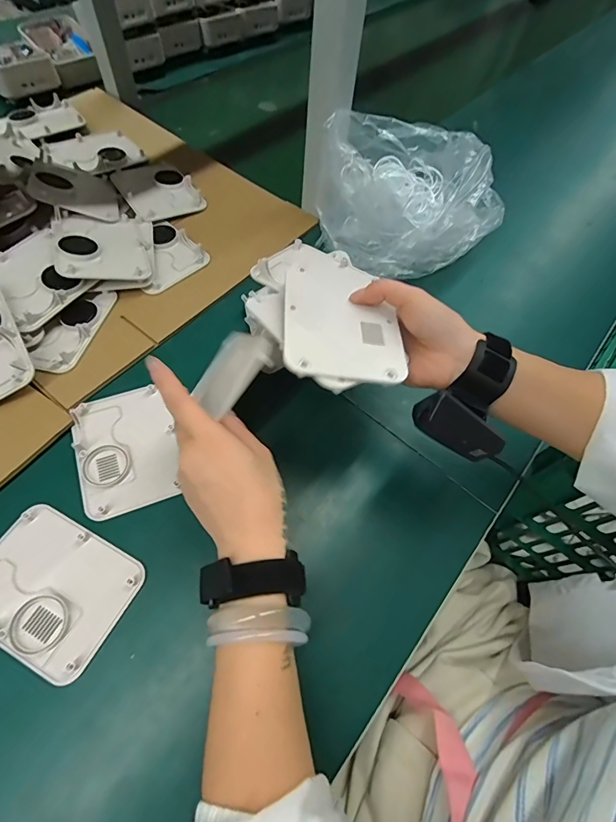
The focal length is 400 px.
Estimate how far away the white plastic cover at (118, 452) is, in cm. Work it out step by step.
Edge pixels: (116, 394), (137, 510)
Physical size ~ 11.5 cm
Size in the image = sqrt((137 - 116)**2 + (510 - 394)**2) = 118 px
Depth = focal length * physical size / size in the image = 400 * 11.5 / 118 = 39.0 cm
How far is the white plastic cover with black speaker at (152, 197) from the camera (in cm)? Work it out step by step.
Edge pixels: (110, 176), (206, 205)
Physical size ~ 14.4 cm
Size in the image = sqrt((206 - 110)**2 + (205 - 176)**2) = 100 px
Depth = focal length * physical size / size in the image = 400 * 14.4 / 100 = 57.6 cm
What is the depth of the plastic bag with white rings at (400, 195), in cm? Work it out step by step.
Edge pixels: (317, 209), (505, 209)
Physical size ~ 24.1 cm
Size in the image = 505 - 317 = 188 px
Depth = focal length * physical size / size in the image = 400 * 24.1 / 188 = 51.3 cm
